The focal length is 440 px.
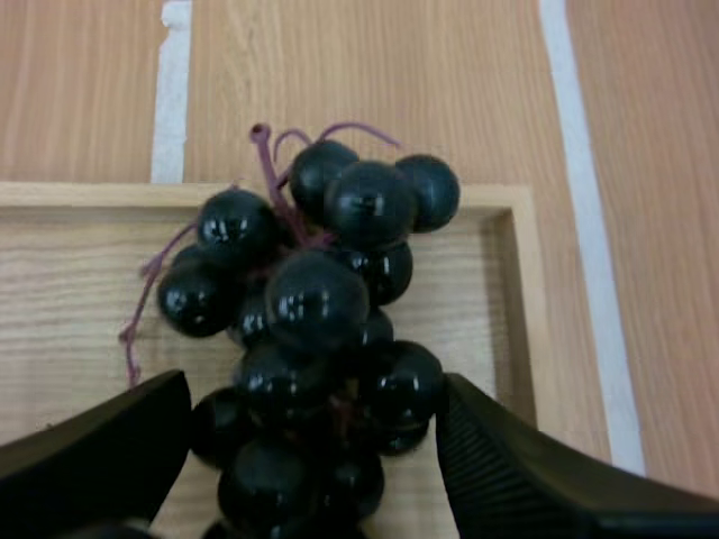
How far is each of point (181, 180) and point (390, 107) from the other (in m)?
0.085

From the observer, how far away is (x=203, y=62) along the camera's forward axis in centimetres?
17.1

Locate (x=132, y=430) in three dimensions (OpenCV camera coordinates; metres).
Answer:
(-0.047, 0.032, 0.087)

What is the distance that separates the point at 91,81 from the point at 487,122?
15.5cm

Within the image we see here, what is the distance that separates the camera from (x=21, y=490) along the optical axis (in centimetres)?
6.1

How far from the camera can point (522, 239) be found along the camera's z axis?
0.470 feet

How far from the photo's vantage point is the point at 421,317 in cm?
14.9

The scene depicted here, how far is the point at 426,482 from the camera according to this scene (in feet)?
0.454

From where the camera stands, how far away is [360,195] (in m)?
0.091

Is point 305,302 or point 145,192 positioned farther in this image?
point 145,192

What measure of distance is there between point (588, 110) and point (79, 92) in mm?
203

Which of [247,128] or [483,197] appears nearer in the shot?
[483,197]

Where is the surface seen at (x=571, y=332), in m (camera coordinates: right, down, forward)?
(0.077, 0.022, 0.160)

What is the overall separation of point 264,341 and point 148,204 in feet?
0.225

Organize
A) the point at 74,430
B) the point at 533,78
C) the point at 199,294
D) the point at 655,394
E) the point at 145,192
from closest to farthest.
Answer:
the point at 74,430
the point at 199,294
the point at 145,192
the point at 655,394
the point at 533,78

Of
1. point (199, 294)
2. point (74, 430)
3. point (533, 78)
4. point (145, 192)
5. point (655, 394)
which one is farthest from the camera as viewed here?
point (533, 78)

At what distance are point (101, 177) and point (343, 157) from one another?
105 mm

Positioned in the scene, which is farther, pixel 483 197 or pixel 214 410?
pixel 483 197

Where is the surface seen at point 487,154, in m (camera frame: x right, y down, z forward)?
(0.049, -0.047, 0.172)

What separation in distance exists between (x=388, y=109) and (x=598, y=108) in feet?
0.292

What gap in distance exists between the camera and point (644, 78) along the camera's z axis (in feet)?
0.608

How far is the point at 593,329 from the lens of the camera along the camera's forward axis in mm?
161

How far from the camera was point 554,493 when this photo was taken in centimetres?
5.7
